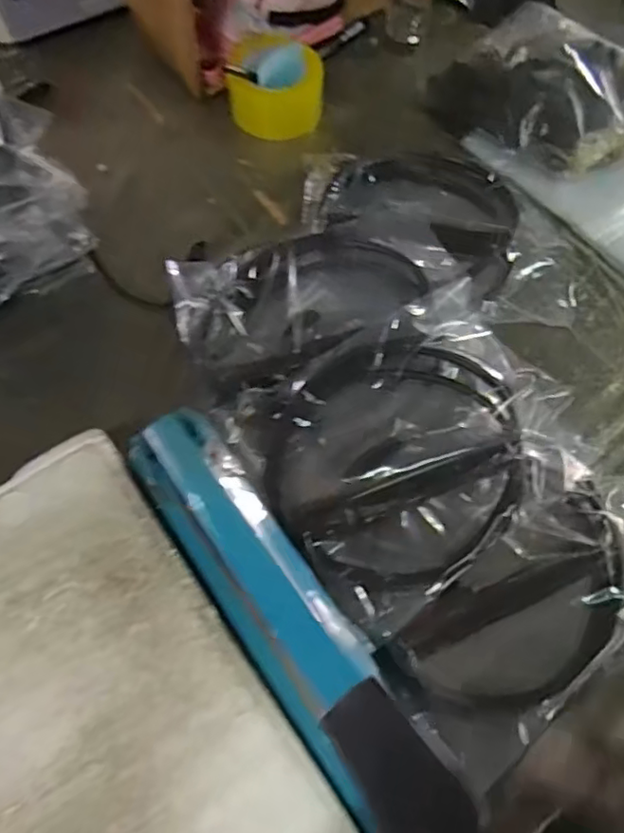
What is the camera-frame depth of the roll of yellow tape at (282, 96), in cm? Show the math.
Edge pixels: (275, 36), (275, 142)
True size across the line of sight ≈ 13.4 cm
Apparent size = 142 − 36 = 106 px
Focal length ≈ 620 px
Distance = focal length × true size ÷ apparent size = 620 × 13.4 ÷ 106 = 78.4 cm
